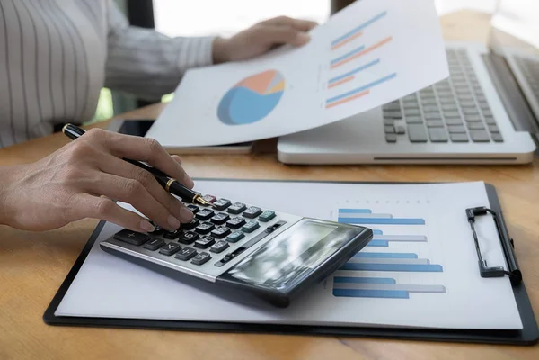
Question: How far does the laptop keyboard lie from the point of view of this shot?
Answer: 33.7 in

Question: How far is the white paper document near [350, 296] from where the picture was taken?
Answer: 23.5 in

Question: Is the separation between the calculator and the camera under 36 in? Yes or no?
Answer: Yes

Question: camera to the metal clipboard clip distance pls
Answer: 25.5 in

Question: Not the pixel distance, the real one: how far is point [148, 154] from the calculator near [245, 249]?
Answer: 4.5 in

